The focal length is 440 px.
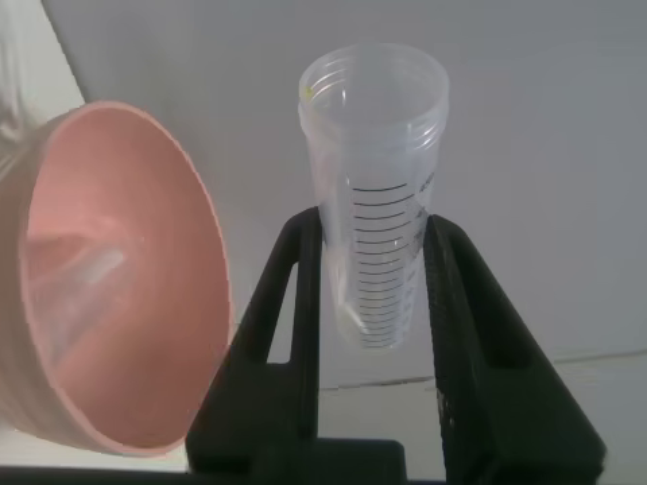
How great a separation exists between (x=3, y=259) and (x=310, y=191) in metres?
0.19

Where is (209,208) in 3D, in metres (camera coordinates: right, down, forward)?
(-0.067, -0.020, 0.261)

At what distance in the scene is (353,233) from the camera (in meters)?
0.12

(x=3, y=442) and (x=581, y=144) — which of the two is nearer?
(x=3, y=442)

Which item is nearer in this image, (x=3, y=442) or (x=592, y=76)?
(x=3, y=442)

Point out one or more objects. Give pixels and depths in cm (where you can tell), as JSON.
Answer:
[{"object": "bowl", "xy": [109, 282], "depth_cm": 23.6}, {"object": "empty tube", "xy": [371, 135]}]

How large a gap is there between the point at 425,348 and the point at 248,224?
0.555 feet

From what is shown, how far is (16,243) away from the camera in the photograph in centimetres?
12.9

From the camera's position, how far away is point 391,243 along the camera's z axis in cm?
12.4

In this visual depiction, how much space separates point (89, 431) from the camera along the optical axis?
0.464 ft

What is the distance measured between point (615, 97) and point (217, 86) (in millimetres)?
243

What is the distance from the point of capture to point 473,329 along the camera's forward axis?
8.5 centimetres

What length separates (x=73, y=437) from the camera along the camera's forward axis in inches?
5.68

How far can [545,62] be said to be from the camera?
25.4cm

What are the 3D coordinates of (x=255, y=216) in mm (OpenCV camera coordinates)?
(-47, -18, 308)

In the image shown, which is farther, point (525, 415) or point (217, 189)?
point (217, 189)

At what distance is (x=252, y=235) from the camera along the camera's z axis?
0.32 meters

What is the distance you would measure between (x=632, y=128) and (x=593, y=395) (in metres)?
0.23
